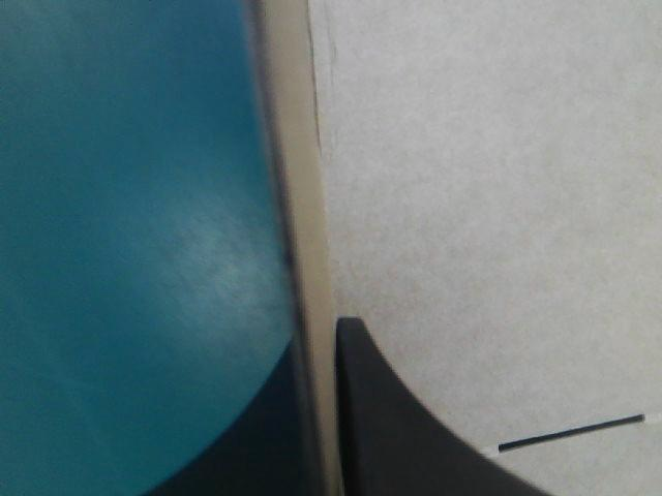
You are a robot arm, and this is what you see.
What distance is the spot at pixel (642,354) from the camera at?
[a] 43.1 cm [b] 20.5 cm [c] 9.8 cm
[b] 20.5 cm
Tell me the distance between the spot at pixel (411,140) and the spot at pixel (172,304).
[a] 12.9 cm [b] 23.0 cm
[a] 12.9 cm
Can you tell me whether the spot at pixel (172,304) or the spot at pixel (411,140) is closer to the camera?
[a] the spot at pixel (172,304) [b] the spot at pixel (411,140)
[b] the spot at pixel (411,140)
